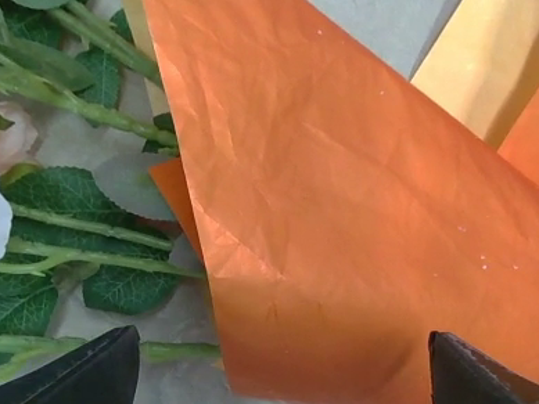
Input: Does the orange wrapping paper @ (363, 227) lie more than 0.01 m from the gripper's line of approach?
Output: yes
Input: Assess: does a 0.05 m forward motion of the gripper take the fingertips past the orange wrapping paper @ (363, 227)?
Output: yes
